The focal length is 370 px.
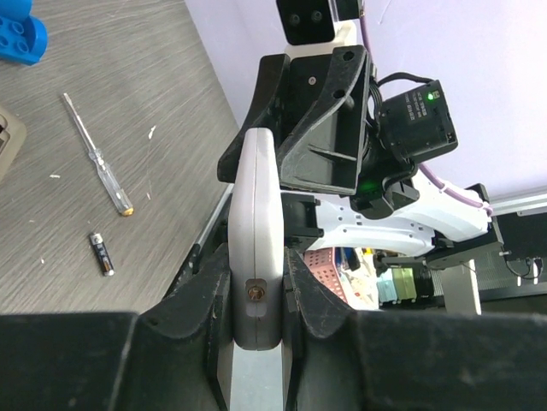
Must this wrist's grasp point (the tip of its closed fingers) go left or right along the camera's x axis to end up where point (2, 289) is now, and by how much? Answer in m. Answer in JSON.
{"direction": "left", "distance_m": 0.188}

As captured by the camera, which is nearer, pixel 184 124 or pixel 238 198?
pixel 238 198

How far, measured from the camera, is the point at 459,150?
75.2 cm

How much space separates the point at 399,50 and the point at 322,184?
534 millimetres

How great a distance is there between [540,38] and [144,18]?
63.5cm

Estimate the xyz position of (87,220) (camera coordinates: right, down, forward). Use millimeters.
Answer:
(-176, 14, 343)

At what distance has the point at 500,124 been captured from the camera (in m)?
0.713

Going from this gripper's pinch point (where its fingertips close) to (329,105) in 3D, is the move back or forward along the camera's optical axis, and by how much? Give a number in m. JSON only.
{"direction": "forward", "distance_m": 0.082}

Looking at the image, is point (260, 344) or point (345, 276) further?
point (345, 276)

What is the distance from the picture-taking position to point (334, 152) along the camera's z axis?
0.239 metres

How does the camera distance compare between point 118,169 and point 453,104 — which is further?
point 453,104

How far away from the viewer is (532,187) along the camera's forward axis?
2.562ft

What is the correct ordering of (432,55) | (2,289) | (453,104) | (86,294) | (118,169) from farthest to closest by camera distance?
(453,104) > (432,55) > (118,169) > (86,294) > (2,289)

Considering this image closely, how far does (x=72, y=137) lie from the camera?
347 millimetres

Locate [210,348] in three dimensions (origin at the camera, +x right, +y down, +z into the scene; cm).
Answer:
(-1.1, 2.5, 6.3)

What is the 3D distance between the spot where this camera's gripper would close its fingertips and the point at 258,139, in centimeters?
4.5

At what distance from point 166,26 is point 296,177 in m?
0.469

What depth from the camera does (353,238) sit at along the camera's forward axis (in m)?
0.529

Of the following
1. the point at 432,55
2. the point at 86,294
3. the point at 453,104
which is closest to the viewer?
the point at 86,294

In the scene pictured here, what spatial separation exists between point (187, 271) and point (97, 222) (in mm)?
151

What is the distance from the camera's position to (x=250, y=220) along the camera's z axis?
4.18 inches

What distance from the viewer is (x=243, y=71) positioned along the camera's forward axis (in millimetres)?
704

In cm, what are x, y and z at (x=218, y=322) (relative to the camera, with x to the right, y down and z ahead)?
(-1.1, 2.4, 7.4)

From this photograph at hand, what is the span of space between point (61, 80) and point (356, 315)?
402 mm

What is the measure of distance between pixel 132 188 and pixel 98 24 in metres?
0.194

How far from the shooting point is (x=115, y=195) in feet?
1.235

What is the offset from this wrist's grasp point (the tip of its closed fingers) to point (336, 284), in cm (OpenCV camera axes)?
(15.8, 17.2, 74.4)
